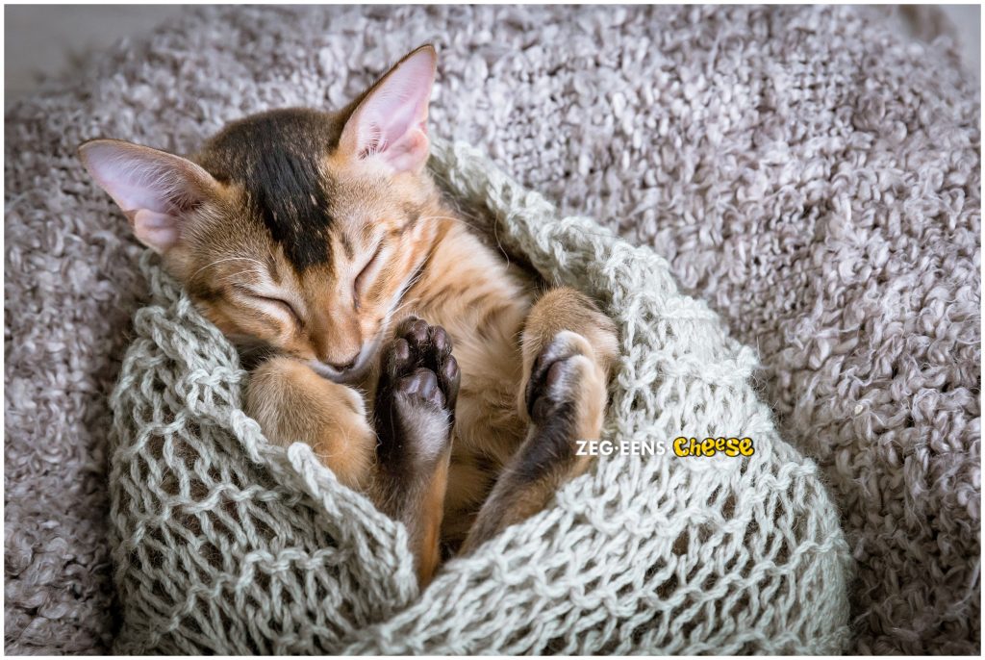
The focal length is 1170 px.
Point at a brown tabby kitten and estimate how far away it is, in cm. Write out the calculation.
Pixel: (375, 310)
Opposite edges: (95, 139), (557, 487)
Span in pixels = sqrt((557 - 95)**2 + (487 - 139)**2) = 578 px
Physical span ~ 16.5 cm
Depth = focal length * physical span / span in pixels = 1170 * 16.5 / 578 = 33.4 cm
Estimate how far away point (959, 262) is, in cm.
35.2
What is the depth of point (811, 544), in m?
0.32
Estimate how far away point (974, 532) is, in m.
0.32
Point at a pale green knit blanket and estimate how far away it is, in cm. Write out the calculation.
Pixel: (523, 586)
Opposite edges: (115, 497), (824, 497)
Span in pixels = 824 - 115 = 709 px
Physical span ~ 18.9 cm
Depth = focal length * physical span / span in pixels = 1170 * 18.9 / 709 = 31.2 cm
